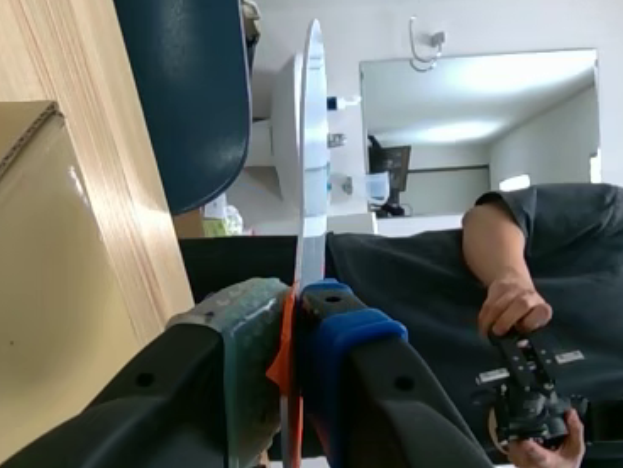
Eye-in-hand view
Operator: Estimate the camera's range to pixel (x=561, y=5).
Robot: 2.648 m.
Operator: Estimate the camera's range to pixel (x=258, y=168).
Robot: 2.551 m.
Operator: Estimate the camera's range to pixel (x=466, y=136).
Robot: 3.227 m.
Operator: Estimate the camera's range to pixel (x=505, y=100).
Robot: 2.973 m.
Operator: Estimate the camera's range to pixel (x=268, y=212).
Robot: 2.552 m.
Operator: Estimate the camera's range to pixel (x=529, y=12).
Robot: 2.666 m.
